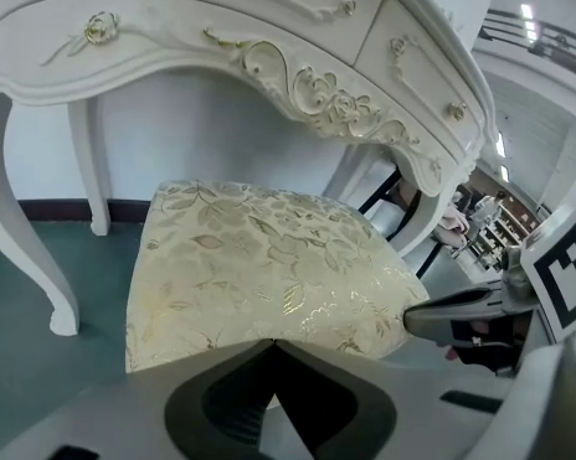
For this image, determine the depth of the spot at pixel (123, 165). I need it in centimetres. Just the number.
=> 47.8
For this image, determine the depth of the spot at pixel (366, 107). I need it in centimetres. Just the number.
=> 21.7
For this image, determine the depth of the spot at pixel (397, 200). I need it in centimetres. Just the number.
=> 69.1
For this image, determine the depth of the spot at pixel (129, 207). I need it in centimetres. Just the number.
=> 56.3
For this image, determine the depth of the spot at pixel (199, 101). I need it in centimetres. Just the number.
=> 46.7
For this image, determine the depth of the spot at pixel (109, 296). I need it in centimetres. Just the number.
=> 41.8
